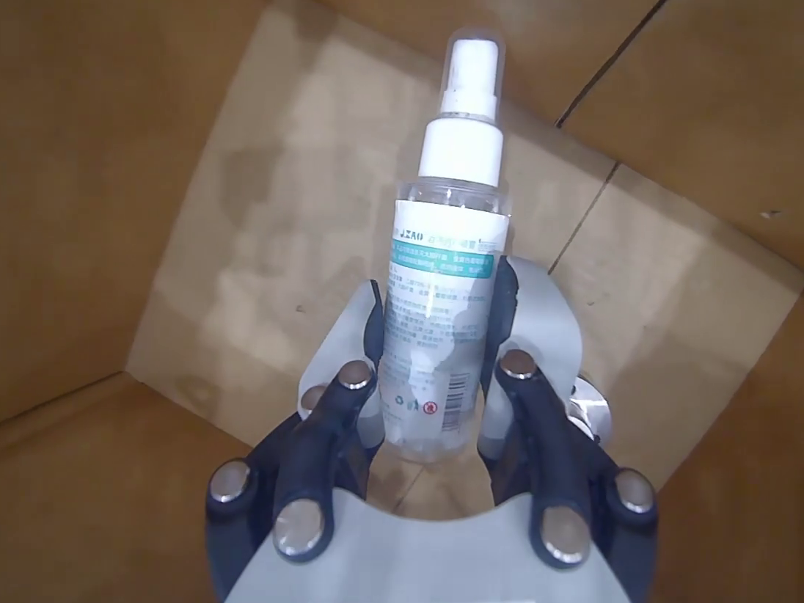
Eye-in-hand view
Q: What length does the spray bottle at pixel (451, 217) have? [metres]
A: Approximately 0.146 m.
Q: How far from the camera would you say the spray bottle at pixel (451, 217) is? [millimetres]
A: Approximately 109 mm.
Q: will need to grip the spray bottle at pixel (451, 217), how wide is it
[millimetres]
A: Approximately 37 mm.
